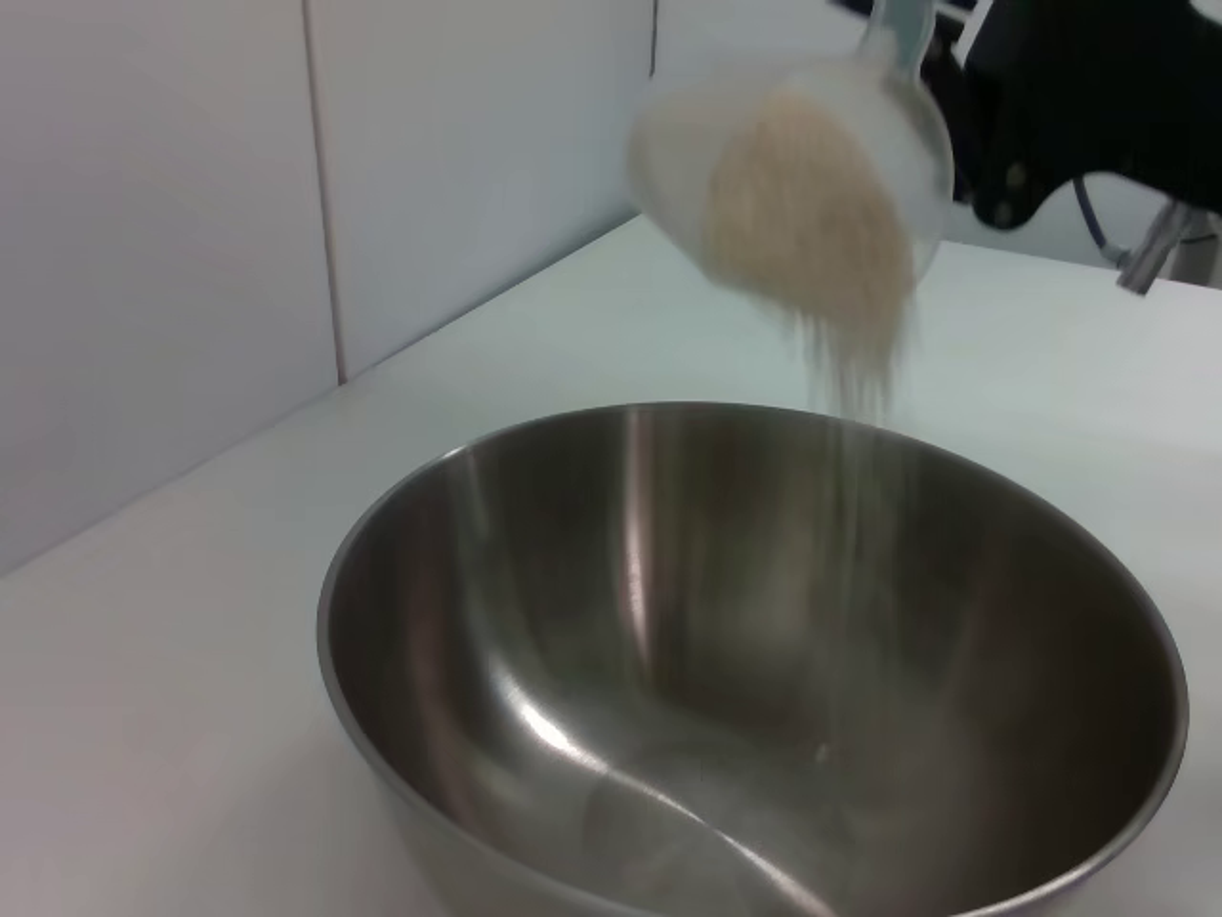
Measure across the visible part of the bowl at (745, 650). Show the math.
True span ≈ 20.8 cm
Edge pixels: (319, 660), (1179, 660)
Span in the image = 1179 - 319 = 860 px
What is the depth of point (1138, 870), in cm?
34.4
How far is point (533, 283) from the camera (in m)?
0.74
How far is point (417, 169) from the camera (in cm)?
62.0
